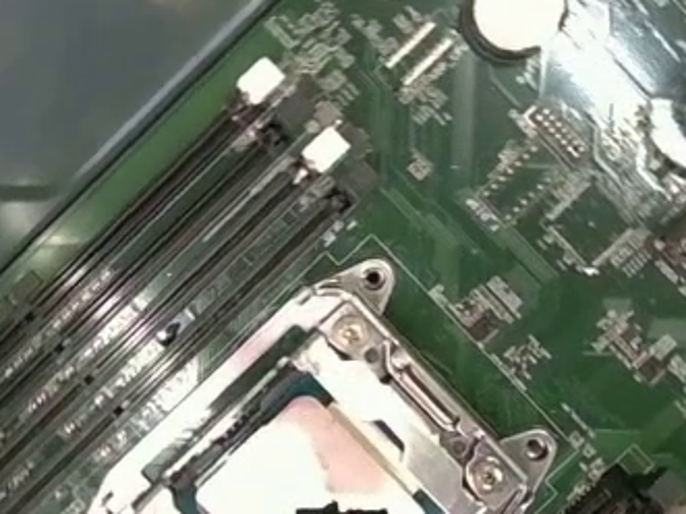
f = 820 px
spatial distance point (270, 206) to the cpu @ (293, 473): 62 mm
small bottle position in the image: no small bottle in view
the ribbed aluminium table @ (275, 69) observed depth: ribbed aluminium table not visible
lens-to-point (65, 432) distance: 198 mm
